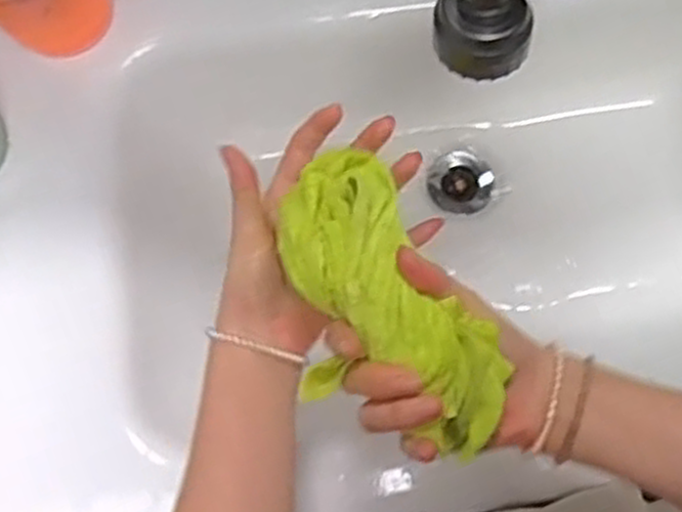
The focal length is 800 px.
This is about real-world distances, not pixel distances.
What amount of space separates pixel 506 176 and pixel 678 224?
0.152 m

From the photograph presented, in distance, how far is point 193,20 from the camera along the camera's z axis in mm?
630

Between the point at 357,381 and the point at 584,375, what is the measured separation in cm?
12.0

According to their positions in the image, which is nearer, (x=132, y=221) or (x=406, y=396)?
(x=406, y=396)

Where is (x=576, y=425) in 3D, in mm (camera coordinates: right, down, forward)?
(120, 86, 399)

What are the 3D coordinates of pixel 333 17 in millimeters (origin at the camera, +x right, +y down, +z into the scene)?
(-5, -196, 654)

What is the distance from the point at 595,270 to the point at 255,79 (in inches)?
12.82

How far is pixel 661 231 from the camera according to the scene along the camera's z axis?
63.3 cm

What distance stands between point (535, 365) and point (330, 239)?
124 mm

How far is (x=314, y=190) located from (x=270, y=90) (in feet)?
0.897

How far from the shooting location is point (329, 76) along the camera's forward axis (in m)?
0.674

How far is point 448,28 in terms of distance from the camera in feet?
1.212

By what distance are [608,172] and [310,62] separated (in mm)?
267

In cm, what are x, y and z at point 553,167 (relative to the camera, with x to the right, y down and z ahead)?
(18.6, -7.7, 67.7)

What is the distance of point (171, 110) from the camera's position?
0.633 metres

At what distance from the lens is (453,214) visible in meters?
0.696

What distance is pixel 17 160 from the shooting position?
1.963ft

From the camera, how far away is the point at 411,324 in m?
0.372

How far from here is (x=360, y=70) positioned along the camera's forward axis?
2.217 feet
